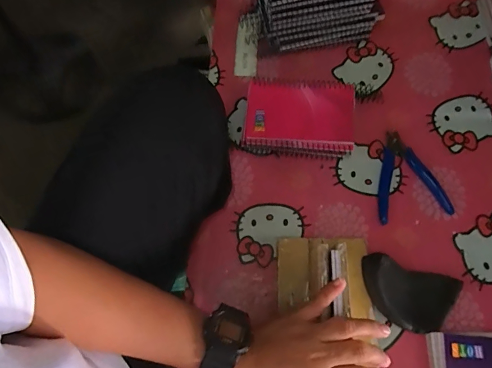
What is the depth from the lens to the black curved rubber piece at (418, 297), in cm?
42.4
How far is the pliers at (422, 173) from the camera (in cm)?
47.5
